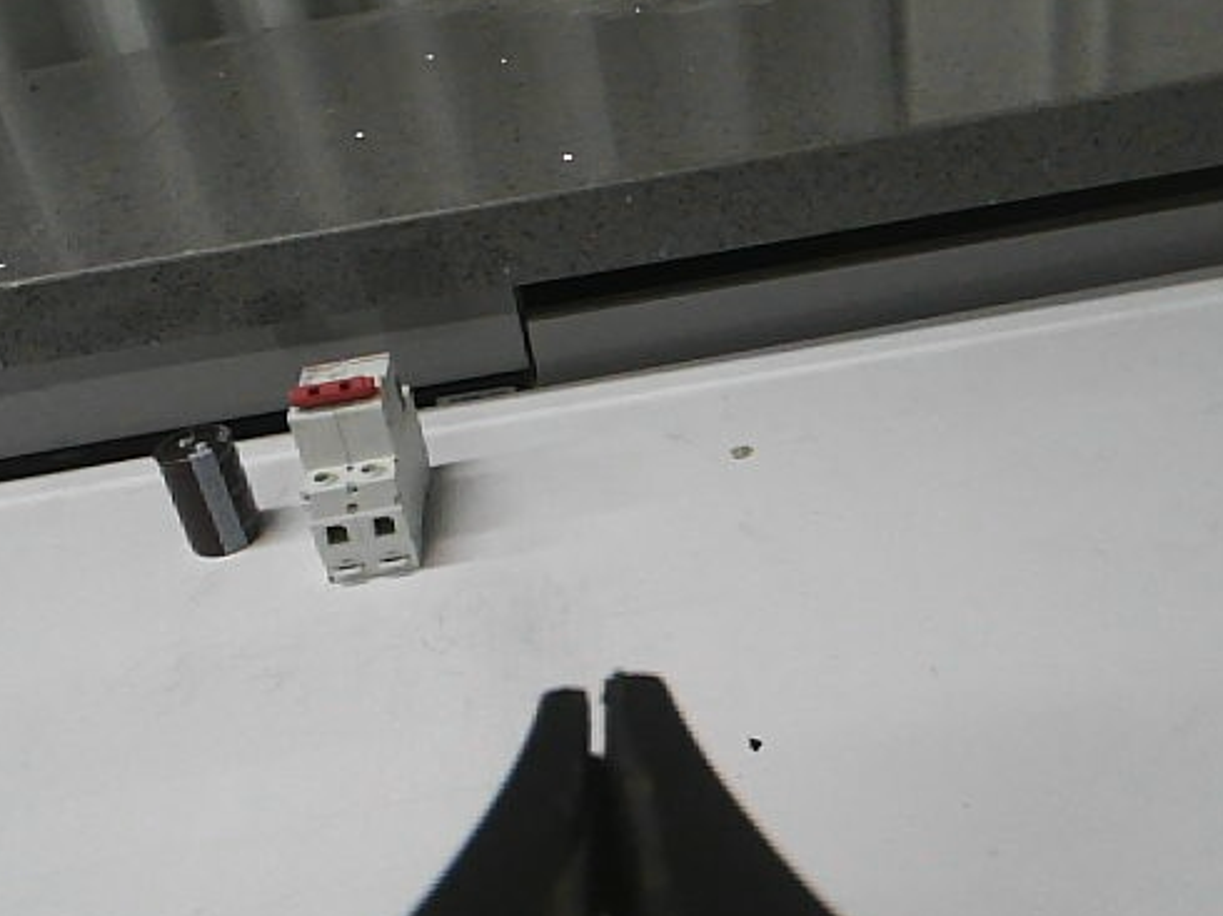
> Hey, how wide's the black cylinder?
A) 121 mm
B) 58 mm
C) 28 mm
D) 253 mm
C
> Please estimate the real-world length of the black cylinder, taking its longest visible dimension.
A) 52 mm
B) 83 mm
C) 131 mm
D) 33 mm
A
